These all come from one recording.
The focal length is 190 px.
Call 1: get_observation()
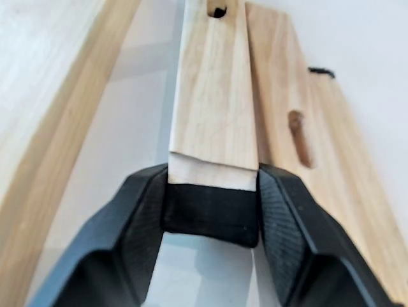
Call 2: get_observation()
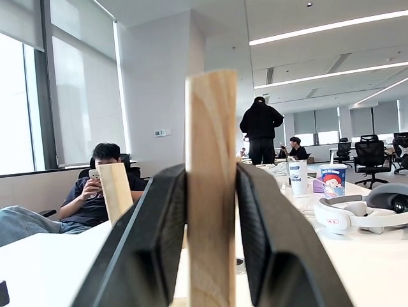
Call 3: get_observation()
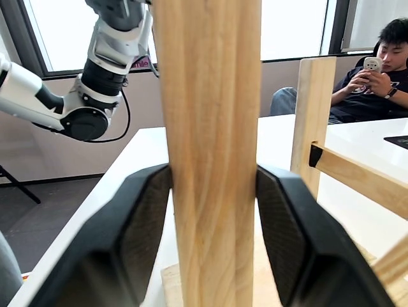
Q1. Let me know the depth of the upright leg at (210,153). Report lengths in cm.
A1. The distance from the camera to the upright leg at (210,153) is 8.9 centimetres.

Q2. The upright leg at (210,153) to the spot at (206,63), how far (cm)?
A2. The distance from the upright leg at (210,153) to the spot at (206,63) is 3.8 centimetres.

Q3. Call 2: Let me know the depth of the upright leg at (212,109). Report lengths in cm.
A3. The camera's distance to the upright leg at (212,109) comes out to 8.2 centimetres.

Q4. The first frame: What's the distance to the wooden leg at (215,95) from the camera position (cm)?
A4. By my estimate, the wooden leg at (215,95) is 9.9 centimetres from the camera.

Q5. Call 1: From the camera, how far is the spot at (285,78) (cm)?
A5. The z-distance from the camera to the spot at (285,78) is 12.8 centimetres.

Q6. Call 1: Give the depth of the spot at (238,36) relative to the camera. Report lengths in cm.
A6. The camera sees the spot at (238,36) at a depth of 11.7 centimetres.

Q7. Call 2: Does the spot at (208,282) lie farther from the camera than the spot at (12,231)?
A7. no

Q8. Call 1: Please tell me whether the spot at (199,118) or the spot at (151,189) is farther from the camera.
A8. In terms of distance to the camera, between the spot at (199,118) and the spot at (151,189) the larger belongs to the spot at (199,118).

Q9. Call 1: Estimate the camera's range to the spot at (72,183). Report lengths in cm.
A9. Measured from the camera, the spot at (72,183) is 9.9 centimetres away.

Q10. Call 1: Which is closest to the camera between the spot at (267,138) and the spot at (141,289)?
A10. In the depth comparison of the spot at (267,138) and the spot at (141,289), the closer one is the spot at (141,289).

